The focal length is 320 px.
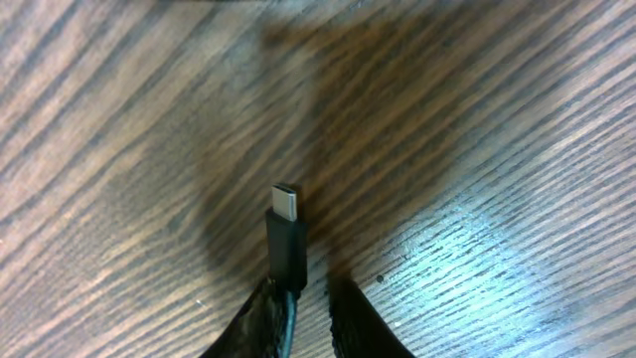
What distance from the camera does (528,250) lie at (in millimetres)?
84

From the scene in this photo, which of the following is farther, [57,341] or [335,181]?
[57,341]

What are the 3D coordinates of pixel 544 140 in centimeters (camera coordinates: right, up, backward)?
(5.2, 0.8, -7.3)

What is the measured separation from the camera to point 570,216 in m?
0.08

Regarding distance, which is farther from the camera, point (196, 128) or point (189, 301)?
point (189, 301)

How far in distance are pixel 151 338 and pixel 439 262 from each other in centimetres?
10.3

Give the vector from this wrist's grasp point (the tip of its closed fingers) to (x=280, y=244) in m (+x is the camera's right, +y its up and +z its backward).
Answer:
(-0.009, 0.017, 0.007)

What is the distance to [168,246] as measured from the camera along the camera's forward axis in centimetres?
9.7

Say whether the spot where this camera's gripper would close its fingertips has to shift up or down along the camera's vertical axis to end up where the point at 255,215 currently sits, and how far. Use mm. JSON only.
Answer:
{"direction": "up", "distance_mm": 24}

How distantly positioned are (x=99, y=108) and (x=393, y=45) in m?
0.07

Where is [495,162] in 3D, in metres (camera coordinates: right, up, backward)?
(0.043, 0.004, -0.076)

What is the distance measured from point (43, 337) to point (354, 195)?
5.23 inches

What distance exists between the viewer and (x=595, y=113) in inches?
2.74

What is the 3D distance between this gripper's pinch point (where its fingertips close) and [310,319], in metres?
0.01

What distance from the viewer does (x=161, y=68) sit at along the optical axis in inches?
3.00

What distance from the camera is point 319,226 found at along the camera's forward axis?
88mm

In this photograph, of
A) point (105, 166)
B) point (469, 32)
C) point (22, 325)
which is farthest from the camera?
point (22, 325)

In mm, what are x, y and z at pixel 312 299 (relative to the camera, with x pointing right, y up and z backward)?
(-1, -38, -99)

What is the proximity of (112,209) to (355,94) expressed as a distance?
7.7 centimetres

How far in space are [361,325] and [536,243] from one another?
0.174ft

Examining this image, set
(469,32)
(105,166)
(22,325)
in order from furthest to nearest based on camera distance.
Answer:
(22,325)
(105,166)
(469,32)

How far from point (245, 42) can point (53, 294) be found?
0.11m

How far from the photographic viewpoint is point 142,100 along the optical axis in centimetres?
8.0

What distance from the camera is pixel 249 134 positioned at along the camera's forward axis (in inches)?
3.16

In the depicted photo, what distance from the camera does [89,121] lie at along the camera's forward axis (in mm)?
84

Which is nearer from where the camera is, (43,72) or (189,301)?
(43,72)

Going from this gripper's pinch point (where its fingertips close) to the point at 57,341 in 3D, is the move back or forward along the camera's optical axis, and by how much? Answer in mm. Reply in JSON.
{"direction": "forward", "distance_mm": 27}
